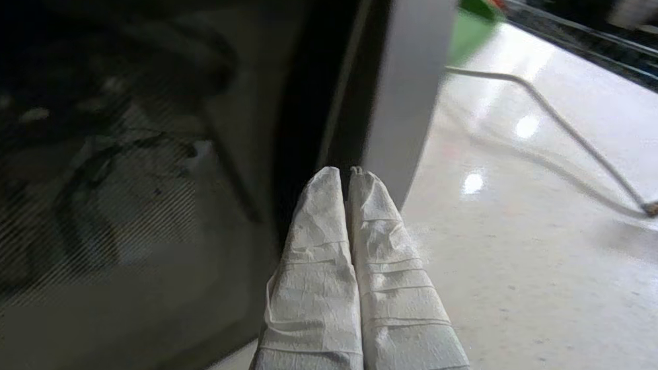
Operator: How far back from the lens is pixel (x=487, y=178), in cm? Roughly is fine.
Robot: Roughly 43 cm
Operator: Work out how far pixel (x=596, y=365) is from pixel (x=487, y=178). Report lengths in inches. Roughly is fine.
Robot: Roughly 7 in
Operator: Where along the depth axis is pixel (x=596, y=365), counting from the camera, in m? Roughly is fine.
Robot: Roughly 0.32 m
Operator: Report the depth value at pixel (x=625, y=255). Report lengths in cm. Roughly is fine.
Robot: Roughly 39 cm
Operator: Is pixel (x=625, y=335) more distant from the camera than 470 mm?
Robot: No
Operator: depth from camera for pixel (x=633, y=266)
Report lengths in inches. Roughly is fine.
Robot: Roughly 15 in
